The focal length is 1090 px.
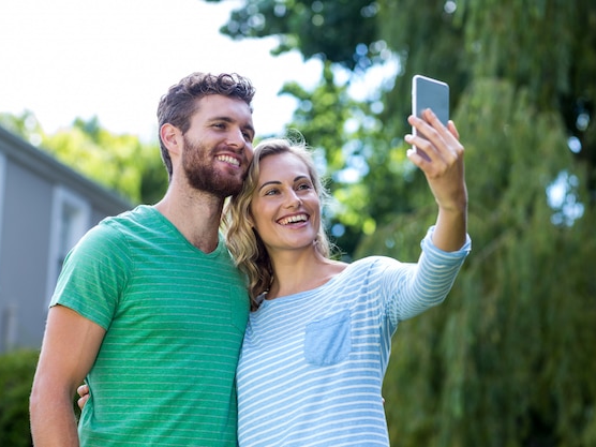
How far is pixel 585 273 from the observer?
6627 mm

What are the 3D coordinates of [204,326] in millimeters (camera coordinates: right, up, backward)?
(-271, -297, -3135)

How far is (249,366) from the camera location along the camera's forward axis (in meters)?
3.16

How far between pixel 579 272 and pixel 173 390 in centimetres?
415

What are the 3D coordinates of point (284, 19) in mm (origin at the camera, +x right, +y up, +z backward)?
(-143, 2167, -11556)

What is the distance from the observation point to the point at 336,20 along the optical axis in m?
11.4

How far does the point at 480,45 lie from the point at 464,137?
0.73 meters

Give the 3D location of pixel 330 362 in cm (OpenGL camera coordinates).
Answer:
(9, -39, -302)

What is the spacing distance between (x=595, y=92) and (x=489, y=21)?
0.97m

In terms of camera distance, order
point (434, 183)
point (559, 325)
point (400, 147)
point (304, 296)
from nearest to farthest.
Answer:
point (434, 183) → point (304, 296) → point (559, 325) → point (400, 147)

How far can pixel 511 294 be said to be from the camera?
6.63 metres

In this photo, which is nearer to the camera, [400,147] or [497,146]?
[497,146]

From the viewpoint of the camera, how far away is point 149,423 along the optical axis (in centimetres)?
301

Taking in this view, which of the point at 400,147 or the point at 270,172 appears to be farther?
the point at 400,147

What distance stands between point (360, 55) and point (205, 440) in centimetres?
916

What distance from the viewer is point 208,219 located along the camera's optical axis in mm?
3360

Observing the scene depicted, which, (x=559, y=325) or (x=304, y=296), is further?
(x=559, y=325)

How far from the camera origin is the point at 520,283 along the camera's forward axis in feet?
21.7

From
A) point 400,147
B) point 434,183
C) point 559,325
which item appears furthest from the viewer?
point 400,147

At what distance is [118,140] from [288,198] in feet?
95.4

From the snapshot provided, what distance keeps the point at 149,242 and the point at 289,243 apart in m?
0.45

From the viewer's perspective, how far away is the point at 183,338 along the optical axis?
10.1ft

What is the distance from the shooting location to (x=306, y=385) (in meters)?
3.02
